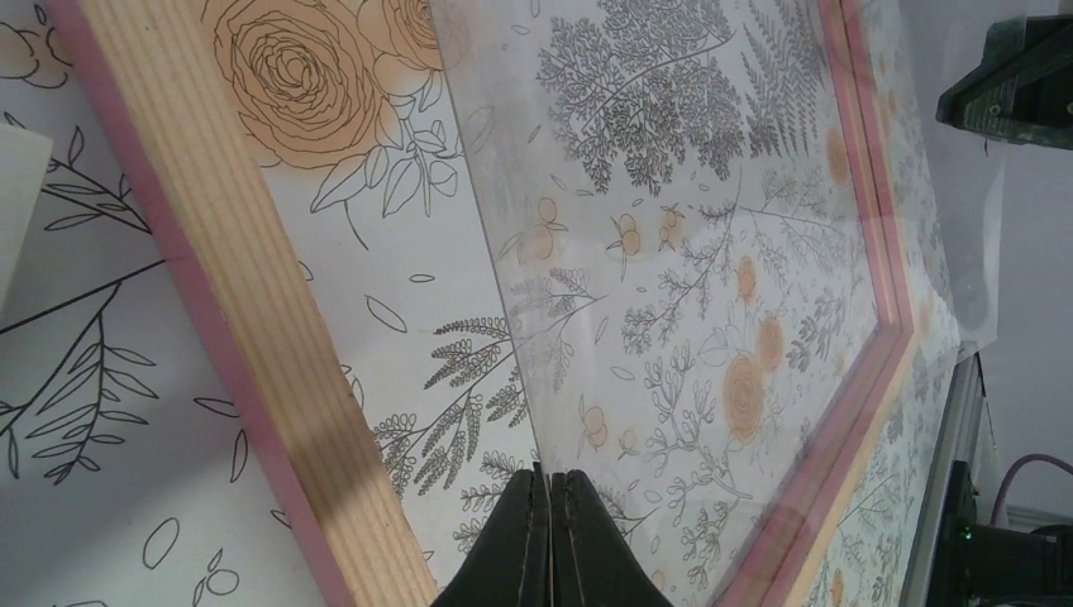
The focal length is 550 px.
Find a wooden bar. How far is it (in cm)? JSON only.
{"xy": [136, 43], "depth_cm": 8.5}
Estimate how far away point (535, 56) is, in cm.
17.2
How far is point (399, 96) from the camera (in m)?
0.14
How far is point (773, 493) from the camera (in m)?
0.27
